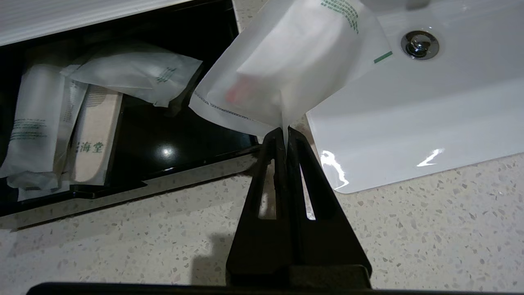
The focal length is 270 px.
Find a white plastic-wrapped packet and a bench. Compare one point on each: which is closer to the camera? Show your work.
White plastic-wrapped packet: pixel (295, 62), depth: about 12.5 cm
Bench: pixel (409, 229), depth: about 19.8 cm
Depths: 12.5 < 19.8
Closer: white plastic-wrapped packet
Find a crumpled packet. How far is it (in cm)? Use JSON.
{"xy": [134, 72], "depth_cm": 22.2}
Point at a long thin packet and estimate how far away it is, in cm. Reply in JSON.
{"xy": [34, 123], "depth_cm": 19.4}
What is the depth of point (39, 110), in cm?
20.0
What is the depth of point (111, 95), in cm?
23.4
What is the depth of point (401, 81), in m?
0.406
